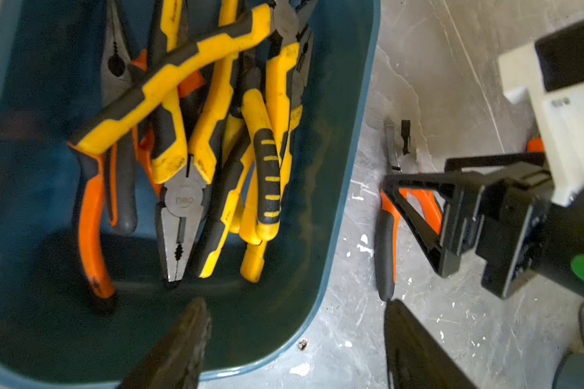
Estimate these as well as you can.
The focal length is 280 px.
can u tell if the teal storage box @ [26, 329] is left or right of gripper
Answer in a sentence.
I'd say left.
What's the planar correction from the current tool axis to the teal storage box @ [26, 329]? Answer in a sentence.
It's 12.0cm left and 3.2cm down.
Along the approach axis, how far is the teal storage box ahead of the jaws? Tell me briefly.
1.6cm more.
